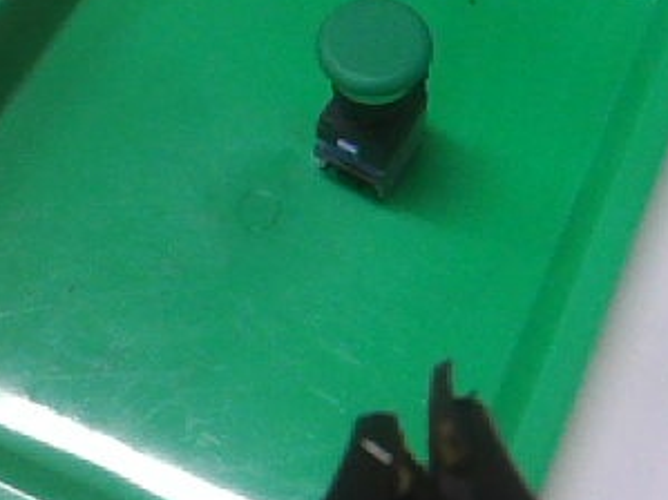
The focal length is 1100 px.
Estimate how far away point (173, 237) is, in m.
0.394
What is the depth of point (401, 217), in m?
0.405
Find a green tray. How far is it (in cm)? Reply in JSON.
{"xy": [77, 297], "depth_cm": 38.1}
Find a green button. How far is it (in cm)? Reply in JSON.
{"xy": [374, 43], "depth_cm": 34.9}
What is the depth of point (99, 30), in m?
0.434
